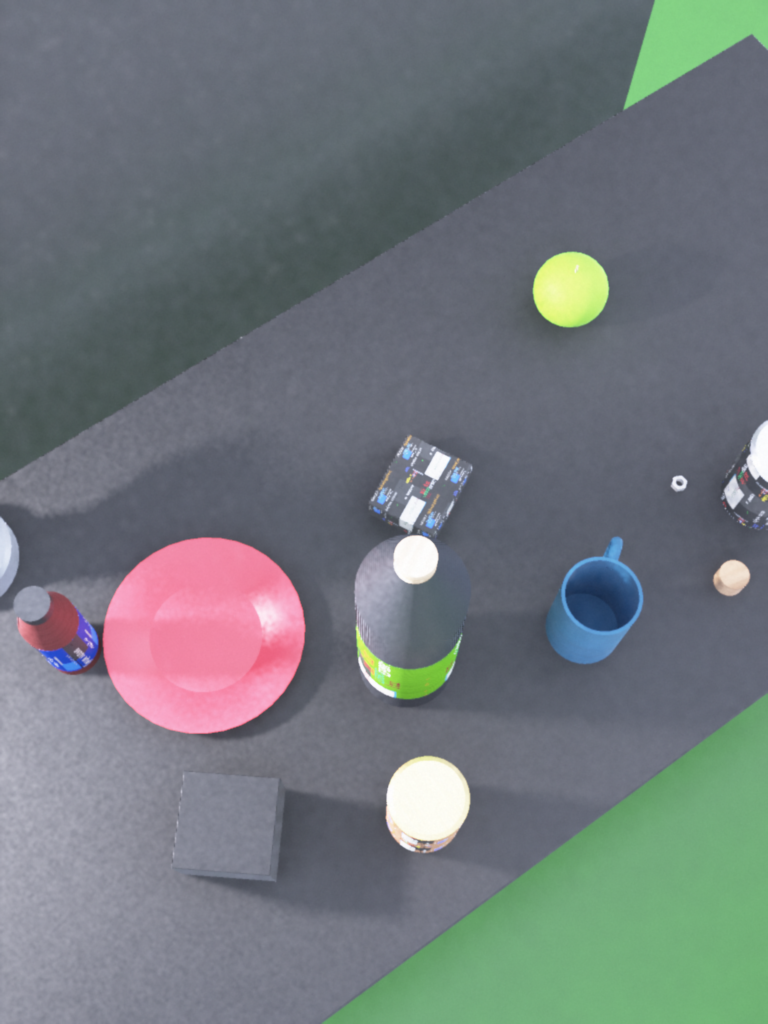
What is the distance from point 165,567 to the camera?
1.157 meters

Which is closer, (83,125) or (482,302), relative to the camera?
(83,125)

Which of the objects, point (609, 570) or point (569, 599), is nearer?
point (609, 570)

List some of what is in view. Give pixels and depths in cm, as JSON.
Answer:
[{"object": "cylinder", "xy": [731, 578], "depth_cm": 114.7}, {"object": "plate", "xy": [203, 635], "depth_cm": 114.3}]

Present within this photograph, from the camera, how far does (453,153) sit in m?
1.542

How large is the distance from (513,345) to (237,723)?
18.68 inches

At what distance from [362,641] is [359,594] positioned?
86 millimetres

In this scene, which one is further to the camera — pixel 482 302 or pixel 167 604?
pixel 482 302

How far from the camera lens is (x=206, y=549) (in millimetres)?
1161

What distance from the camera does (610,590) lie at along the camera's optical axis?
112.4 centimetres

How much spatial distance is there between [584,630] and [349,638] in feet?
0.752

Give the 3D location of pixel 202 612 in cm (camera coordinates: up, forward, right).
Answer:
(-9.5, 115.1, -17.1)

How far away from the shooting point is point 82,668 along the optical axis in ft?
3.681

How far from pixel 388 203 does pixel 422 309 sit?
0.331 m

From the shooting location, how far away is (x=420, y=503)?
1.163 m

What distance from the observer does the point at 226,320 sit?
1.541 meters

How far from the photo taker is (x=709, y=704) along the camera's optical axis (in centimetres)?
112.8

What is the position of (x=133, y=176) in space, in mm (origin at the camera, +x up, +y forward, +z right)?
(330, 1203, -247)
